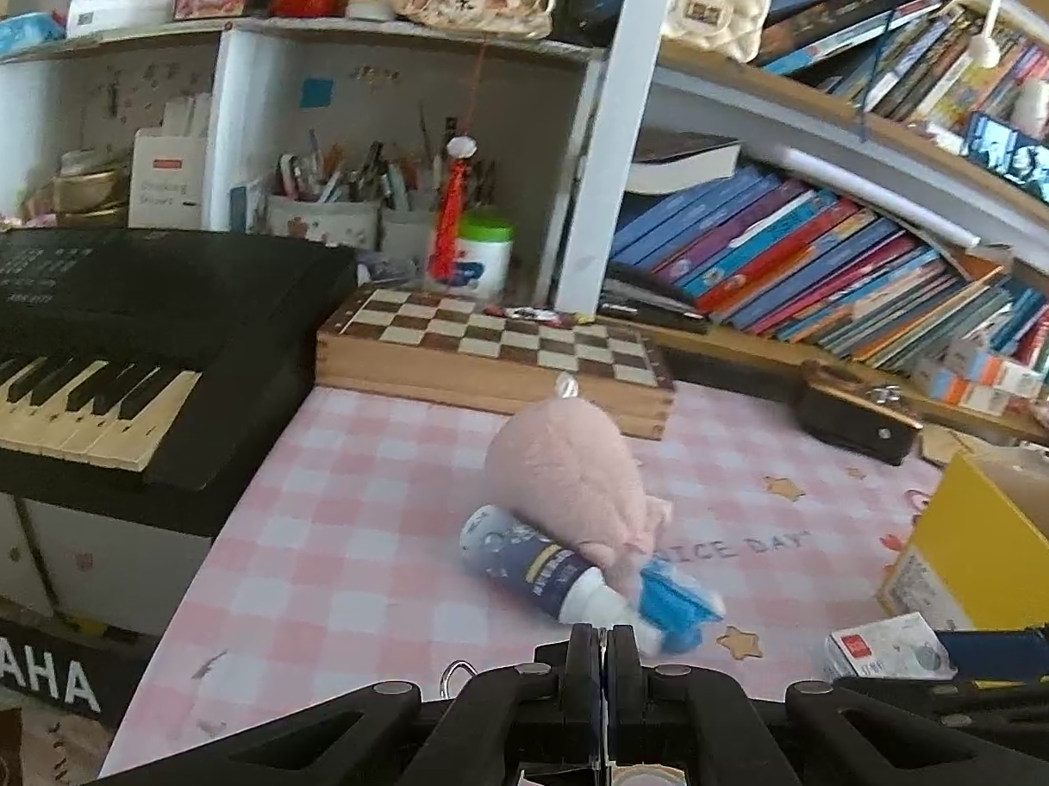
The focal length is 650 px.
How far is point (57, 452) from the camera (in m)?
0.31
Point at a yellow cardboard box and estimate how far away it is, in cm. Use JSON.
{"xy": [1005, 550], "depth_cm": 31.1}
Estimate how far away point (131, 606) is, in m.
0.87
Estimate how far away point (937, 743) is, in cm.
7.2
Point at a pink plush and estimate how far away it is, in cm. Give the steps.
Location: (559, 464)
Opposite edges: (503, 427), (657, 533)
Size in the image = √((657 - 503)² + (533 - 427)²) = 187 px
Real size ≈ 10.2 cm
Depth = focal length · real size / size in the image = 650 · 10.2 / 187 = 35.5 cm
